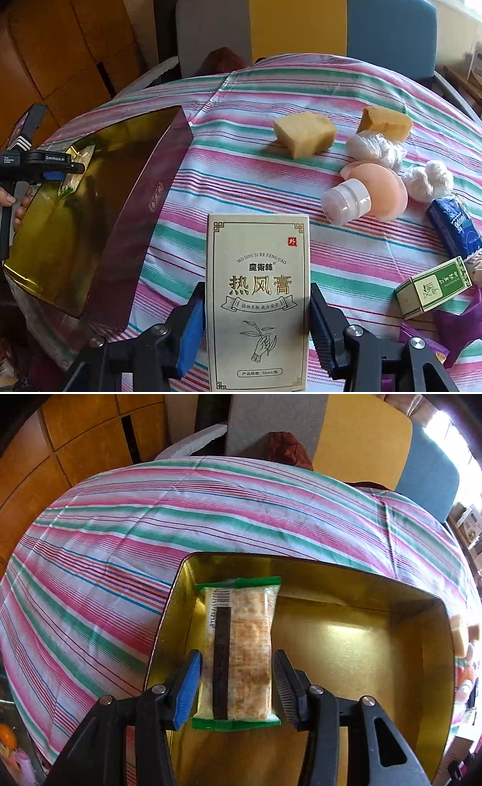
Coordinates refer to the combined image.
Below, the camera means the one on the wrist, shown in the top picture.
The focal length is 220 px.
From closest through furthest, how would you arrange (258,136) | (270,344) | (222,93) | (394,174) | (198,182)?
(270,344), (394,174), (198,182), (258,136), (222,93)

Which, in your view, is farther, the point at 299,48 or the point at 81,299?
the point at 299,48

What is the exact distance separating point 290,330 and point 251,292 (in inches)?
1.08

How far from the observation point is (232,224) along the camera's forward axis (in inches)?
4.41

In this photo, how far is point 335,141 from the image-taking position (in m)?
0.268

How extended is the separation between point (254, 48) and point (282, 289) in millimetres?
952

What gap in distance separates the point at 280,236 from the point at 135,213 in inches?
5.43

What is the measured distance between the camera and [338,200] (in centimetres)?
17.4

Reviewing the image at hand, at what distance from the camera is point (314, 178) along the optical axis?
9.16 inches

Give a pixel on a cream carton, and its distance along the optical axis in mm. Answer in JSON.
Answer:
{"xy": [258, 301], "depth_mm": 95}

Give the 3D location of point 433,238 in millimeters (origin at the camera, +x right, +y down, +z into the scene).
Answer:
(198, 36, 162)

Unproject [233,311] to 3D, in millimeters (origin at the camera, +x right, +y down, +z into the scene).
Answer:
(-4, 54, 94)

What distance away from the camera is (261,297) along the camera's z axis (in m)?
0.095

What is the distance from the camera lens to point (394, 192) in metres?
0.170

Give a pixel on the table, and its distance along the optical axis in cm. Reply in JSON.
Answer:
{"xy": [258, 179], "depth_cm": 24.1}

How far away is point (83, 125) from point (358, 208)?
76.8cm

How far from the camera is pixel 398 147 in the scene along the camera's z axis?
0.205m

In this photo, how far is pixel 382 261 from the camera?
6.32 inches

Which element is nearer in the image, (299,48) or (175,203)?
(175,203)
